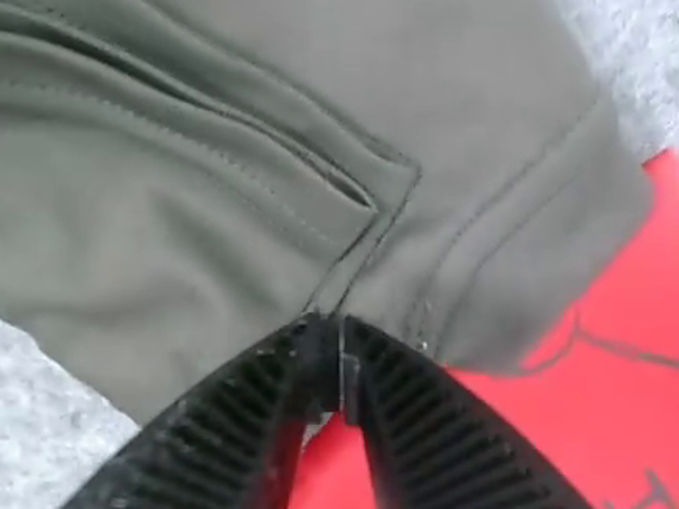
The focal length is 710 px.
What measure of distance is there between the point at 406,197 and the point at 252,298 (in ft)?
0.13

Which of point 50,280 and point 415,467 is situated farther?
point 50,280

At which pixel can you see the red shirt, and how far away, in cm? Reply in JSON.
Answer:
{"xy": [639, 422], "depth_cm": 15.4}

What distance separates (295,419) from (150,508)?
3.1 cm

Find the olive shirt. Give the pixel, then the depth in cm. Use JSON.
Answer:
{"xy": [203, 110], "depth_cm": 14.5}

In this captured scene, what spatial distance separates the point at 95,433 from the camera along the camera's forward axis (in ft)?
0.60

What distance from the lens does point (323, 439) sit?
0.521 ft

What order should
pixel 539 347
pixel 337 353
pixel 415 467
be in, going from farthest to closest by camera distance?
pixel 539 347 → pixel 337 353 → pixel 415 467

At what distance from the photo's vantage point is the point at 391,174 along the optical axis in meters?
0.15

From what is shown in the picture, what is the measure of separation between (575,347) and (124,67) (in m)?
0.11

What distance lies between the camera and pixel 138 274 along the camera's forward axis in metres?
0.15

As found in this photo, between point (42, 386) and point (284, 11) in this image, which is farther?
point (42, 386)

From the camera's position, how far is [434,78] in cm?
14.2

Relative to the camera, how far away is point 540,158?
0.14 metres

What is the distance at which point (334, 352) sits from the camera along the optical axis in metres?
0.13

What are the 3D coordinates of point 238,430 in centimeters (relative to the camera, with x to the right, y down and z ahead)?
(-1.4, 2.5, 10.3)

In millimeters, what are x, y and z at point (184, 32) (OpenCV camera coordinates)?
(-30, -44, 141)

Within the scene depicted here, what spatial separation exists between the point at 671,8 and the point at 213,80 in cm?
9.8

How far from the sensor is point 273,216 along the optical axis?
0.15 metres
